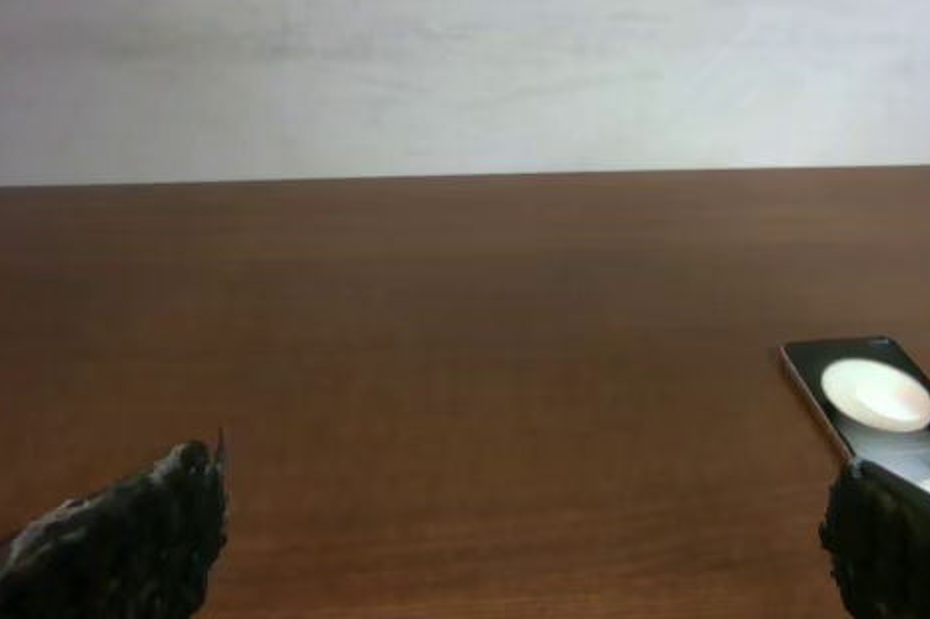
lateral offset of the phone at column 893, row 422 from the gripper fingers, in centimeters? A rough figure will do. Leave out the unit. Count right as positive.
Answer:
19
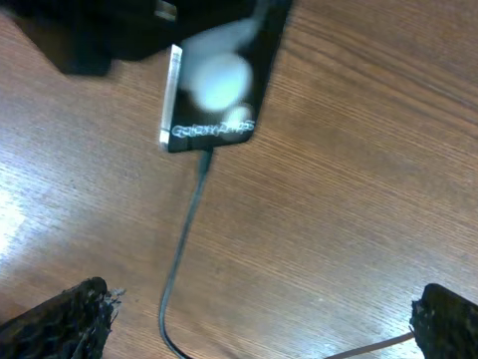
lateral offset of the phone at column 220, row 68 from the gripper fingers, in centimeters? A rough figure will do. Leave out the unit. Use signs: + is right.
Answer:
-3
